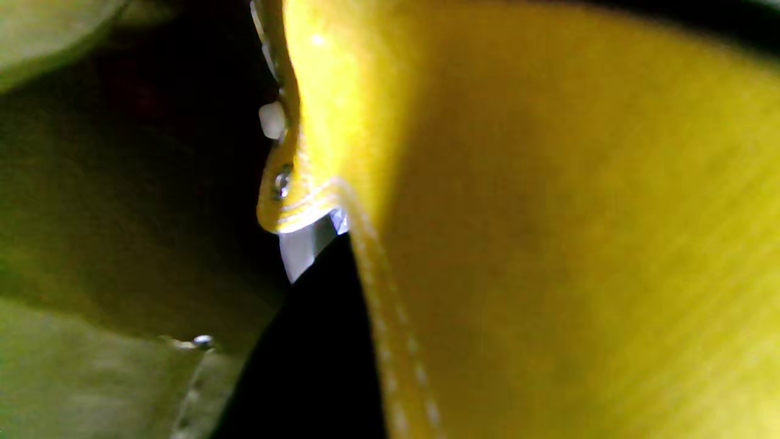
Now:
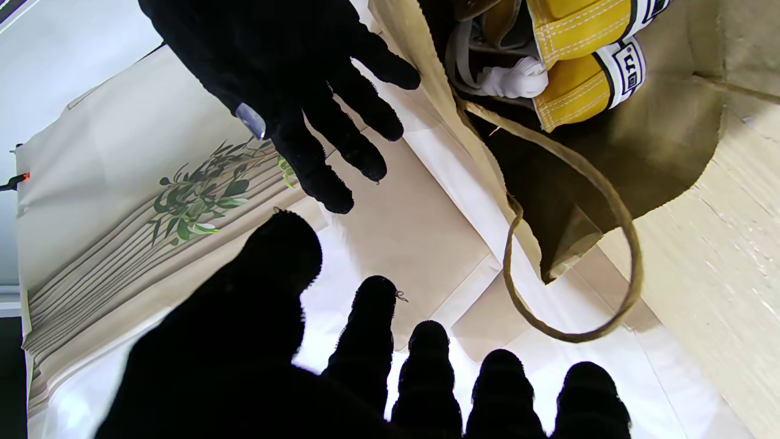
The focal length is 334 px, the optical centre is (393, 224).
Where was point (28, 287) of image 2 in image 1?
out of view
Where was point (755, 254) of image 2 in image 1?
out of view
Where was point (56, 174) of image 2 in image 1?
out of view
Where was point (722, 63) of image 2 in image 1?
out of view
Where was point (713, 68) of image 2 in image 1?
out of view
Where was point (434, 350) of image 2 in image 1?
moved
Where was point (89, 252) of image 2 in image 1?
out of view
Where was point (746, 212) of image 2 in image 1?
out of view
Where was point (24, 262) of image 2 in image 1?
out of view
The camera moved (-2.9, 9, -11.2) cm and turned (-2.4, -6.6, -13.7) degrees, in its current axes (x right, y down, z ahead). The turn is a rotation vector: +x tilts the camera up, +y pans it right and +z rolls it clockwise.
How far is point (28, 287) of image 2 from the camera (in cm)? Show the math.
In image 1: out of view, so can't triangulate
Estimated depth ≈ 80.6 cm
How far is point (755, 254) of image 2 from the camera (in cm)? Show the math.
In image 1: out of view, so can't triangulate
Estimated depth ≈ 19.8 cm
